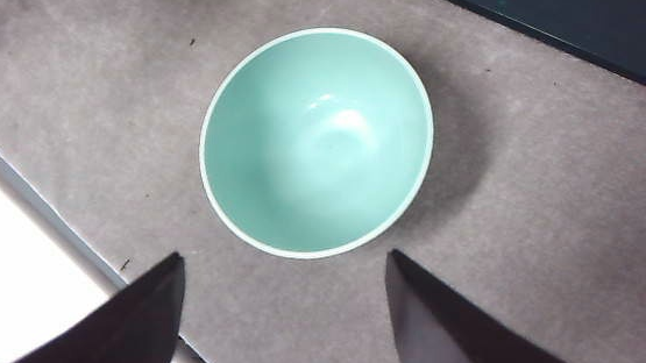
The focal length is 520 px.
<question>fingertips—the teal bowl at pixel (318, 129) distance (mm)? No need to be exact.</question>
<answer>196</answer>
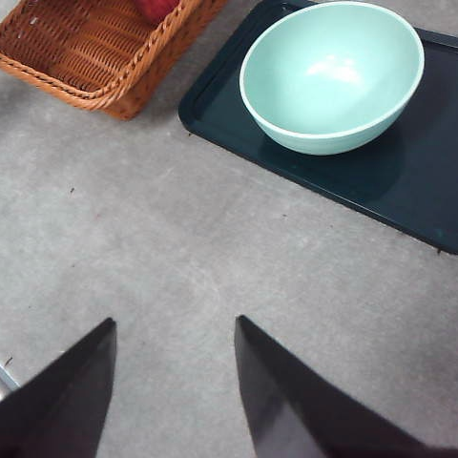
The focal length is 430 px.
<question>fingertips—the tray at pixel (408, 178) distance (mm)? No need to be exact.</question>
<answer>256</answer>
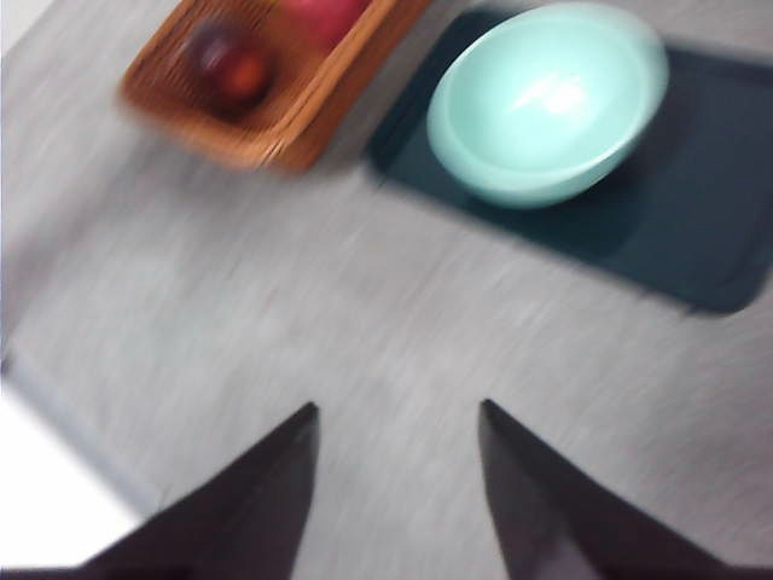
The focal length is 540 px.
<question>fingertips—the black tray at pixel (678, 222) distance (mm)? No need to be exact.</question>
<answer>255</answer>
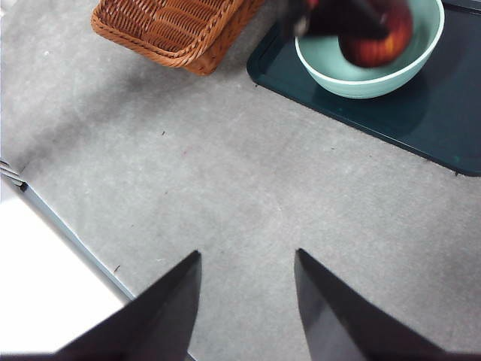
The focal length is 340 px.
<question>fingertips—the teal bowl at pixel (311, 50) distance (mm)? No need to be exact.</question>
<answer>258</answer>
